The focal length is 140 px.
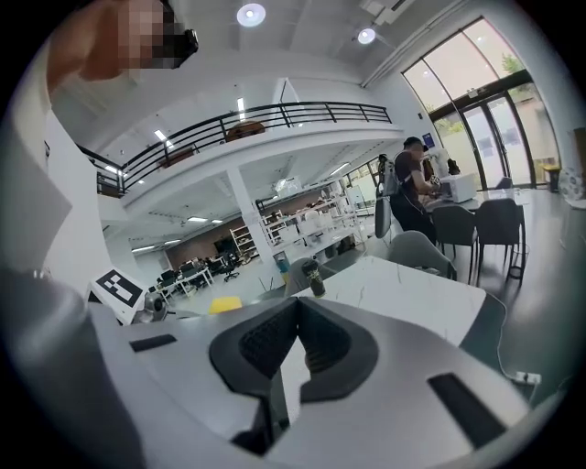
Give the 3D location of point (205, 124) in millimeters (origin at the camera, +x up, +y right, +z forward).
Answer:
(2322, -1979, 2222)

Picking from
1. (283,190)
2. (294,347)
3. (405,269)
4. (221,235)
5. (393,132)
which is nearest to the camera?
(294,347)

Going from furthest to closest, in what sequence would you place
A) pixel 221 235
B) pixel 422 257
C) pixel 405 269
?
pixel 221 235
pixel 422 257
pixel 405 269

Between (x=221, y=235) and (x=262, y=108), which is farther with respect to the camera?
(x=221, y=235)

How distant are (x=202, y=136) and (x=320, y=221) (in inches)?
127.93

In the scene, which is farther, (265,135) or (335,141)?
(335,141)

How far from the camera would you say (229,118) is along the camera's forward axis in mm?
2499

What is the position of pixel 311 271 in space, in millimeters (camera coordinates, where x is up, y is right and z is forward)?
(-195, 73, 640)

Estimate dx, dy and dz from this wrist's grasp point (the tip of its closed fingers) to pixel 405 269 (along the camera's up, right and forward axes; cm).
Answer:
(-13.7, 53.4, 44.8)

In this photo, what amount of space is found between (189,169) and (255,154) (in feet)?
4.119

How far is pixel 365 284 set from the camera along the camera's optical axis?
0.604 metres

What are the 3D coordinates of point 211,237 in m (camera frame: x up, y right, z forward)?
(-0.312, -3.820, 5.577)

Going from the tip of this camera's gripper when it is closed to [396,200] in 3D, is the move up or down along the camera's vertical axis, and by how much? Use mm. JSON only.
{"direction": "up", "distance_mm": 348}

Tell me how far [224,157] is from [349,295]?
2.776m

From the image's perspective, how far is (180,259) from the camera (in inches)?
202.47

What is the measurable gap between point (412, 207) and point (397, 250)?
0.499 meters

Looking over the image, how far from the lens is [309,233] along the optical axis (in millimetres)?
2643

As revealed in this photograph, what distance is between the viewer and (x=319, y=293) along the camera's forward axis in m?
0.662

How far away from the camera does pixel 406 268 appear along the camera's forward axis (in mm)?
554

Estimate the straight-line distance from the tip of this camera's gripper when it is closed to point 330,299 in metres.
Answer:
0.599

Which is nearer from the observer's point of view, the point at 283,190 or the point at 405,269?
the point at 405,269

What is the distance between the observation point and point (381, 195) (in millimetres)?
1226

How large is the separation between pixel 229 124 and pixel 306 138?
180.4 cm

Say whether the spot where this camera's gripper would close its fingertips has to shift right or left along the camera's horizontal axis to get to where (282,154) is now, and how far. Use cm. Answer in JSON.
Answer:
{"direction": "left", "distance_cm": 27.9}

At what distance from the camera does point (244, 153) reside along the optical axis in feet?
7.506

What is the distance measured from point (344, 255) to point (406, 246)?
2191 millimetres

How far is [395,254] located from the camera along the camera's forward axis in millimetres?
884
